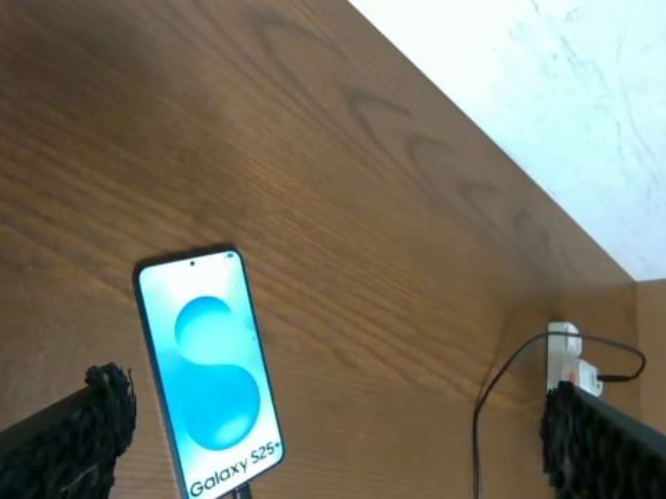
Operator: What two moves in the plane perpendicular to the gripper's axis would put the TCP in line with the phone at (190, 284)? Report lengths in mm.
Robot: It's 96 millimetres left and 78 millimetres down in the gripper's frame.
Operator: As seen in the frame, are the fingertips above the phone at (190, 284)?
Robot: No.
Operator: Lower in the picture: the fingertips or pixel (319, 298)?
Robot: The fingertips are lower in the picture.
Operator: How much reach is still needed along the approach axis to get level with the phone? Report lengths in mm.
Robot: The phone: 184 millimetres.
